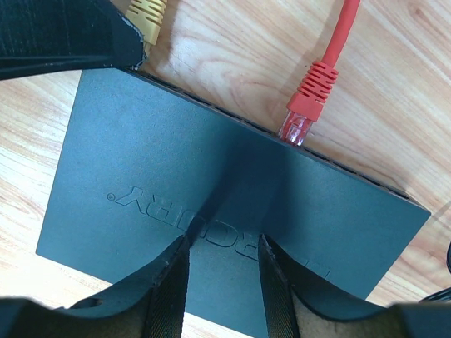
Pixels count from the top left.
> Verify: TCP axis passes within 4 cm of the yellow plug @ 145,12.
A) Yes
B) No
B
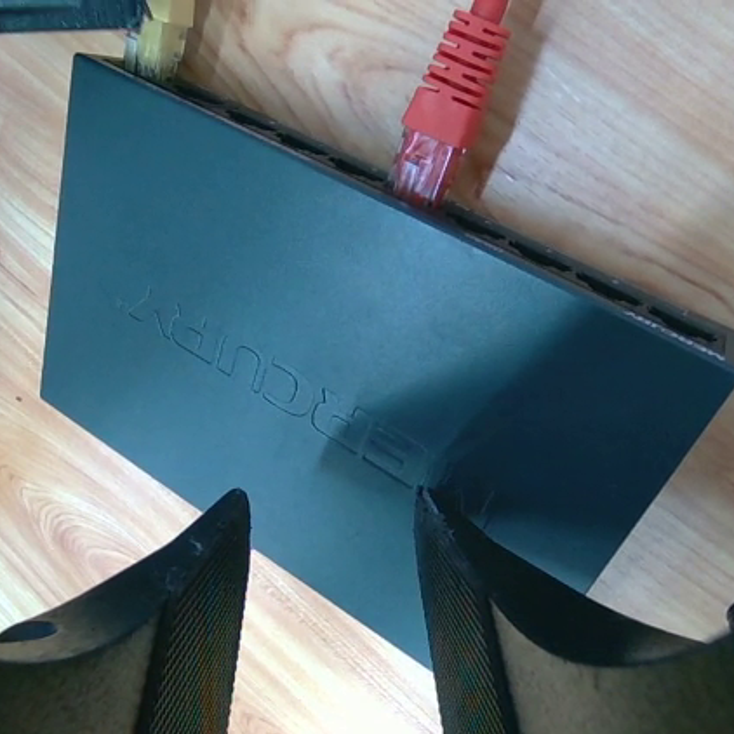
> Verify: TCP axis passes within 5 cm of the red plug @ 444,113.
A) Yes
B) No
B
